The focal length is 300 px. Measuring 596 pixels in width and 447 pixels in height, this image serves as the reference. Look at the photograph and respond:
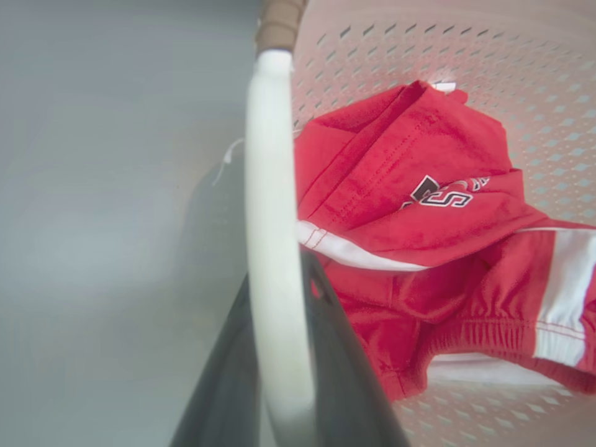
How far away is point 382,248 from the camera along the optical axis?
6.86 inches

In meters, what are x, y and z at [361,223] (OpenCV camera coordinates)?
(0.039, 0.000, 0.188)

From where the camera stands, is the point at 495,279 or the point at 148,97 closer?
the point at 495,279

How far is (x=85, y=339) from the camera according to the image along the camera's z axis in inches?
7.65

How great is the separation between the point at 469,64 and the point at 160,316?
10.47 inches

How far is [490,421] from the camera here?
157 millimetres

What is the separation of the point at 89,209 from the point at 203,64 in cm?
13.8

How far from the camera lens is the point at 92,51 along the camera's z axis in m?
0.21

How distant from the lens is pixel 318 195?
0.19 metres

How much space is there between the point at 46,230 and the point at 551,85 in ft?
1.18

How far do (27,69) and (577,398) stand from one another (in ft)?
1.32

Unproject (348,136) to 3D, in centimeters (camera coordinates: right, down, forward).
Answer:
(3.3, -5.7, 20.2)

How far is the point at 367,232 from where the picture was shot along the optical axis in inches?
7.02

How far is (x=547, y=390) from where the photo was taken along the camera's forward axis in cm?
16.9

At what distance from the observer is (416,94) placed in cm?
17.9

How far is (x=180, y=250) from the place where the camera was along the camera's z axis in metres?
0.22

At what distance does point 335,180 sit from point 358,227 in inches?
1.28

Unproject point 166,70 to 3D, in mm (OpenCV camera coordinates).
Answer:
(-99, -115, 228)

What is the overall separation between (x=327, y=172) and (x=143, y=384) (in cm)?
19.2

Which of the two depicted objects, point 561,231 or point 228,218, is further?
point 228,218

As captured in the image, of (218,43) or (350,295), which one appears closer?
(350,295)
